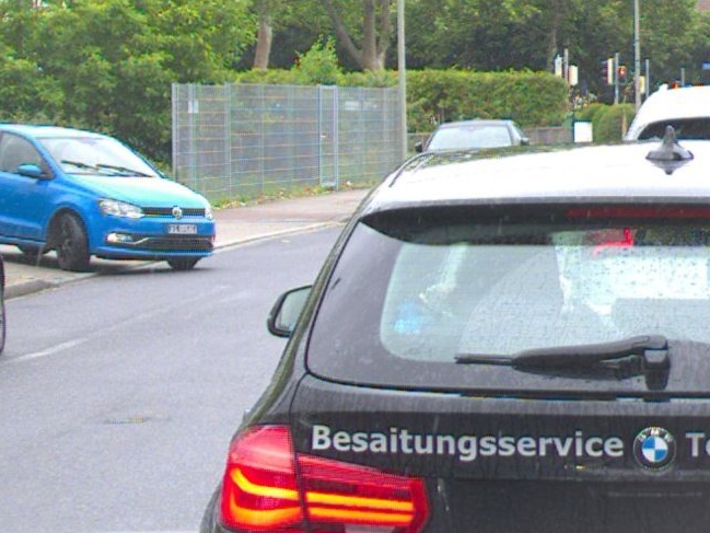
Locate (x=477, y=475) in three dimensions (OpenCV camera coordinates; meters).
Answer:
(0.21, 0.35, 6.30)

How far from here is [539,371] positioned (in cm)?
712

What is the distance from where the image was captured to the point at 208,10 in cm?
5933

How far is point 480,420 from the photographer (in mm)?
6338

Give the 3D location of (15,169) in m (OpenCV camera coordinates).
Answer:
(-3.59, -1.04, 40.17)

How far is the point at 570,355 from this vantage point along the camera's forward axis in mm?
8120

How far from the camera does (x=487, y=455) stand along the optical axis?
6403 mm

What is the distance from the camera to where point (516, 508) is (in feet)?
20.6

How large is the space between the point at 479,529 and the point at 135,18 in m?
52.1

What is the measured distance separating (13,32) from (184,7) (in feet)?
9.20

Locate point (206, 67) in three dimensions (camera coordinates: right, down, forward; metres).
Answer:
(-2.33, -3.11, 58.99)

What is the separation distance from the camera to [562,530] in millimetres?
6342

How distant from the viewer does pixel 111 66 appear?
191ft

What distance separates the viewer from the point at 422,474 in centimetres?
629
